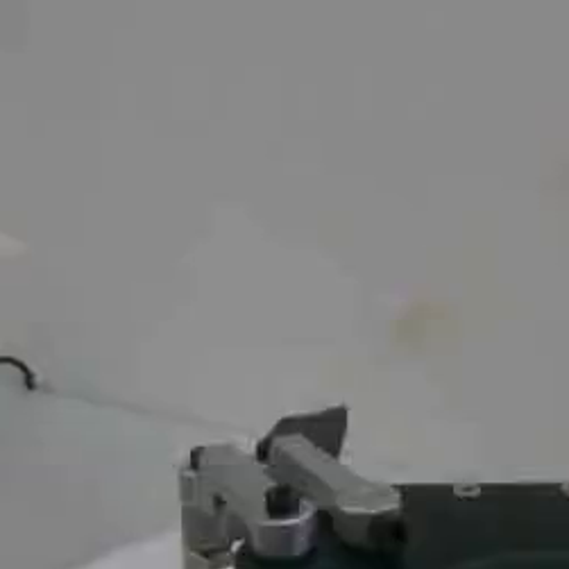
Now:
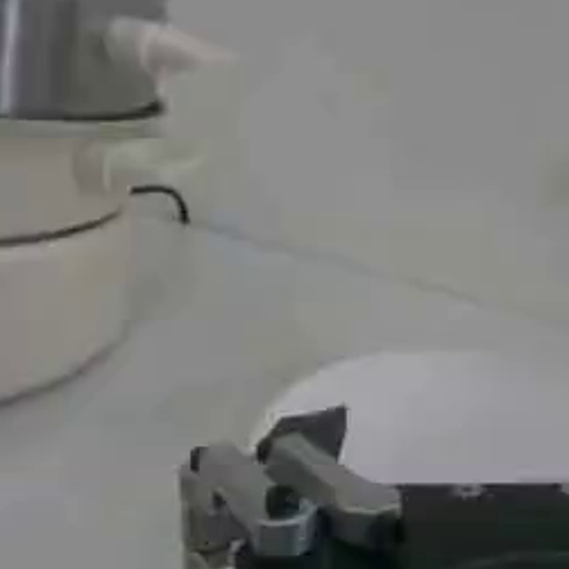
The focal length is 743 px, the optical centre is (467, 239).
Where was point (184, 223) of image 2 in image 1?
[28, 385]
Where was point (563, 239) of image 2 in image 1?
[412, 386]
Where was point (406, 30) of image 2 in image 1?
[253, 192]
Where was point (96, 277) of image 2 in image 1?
out of view
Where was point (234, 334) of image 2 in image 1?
[47, 511]
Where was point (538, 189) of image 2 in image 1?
[385, 338]
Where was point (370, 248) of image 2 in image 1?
[224, 403]
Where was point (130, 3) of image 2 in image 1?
out of view
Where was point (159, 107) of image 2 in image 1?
out of view
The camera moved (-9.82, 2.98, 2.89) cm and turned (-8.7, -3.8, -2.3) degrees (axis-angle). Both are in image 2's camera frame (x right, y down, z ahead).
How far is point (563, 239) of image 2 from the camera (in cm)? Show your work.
In image 1: (412, 386)
Lens distortion: small
Without the rotation = (412, 386) rotated by (8.7, 3.8, 2.3) degrees = (459, 270)
Disparity in x = 459 - 563 = -104 px
Pixels from centre = 459 - 467 = -8 px
Depth = (focal length · move right - pixels from centre · move ahead) / disparity = (743 · (-9.82) - (-8) · 2.89) / (-104) = (-7296.26 - (-23.12)) / (-104) = -7273.14 / (-104) = 69.9 cm
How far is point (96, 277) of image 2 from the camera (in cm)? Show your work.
In image 1: out of view, so can't triangulate
Depth ≈ 39.2 cm
